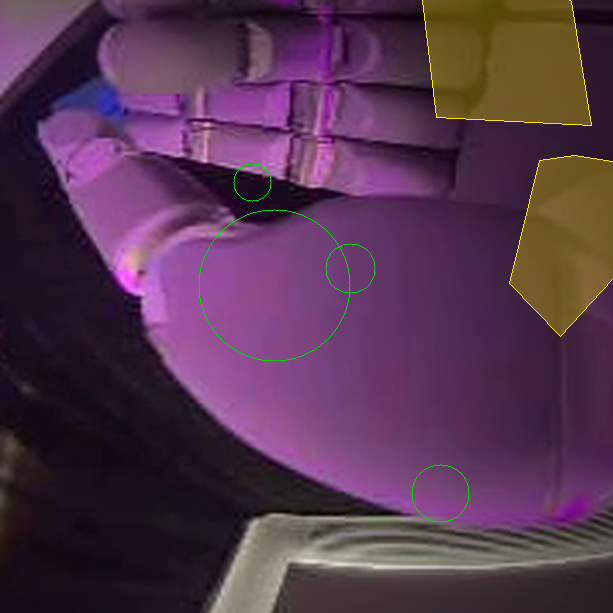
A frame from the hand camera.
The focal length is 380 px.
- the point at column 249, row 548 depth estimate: 1.78 m
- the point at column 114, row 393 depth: 1.23 m
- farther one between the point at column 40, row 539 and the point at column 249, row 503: the point at column 249, row 503
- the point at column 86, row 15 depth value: 0.15 m
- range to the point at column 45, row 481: 1.22 m
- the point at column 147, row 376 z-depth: 1.11 m
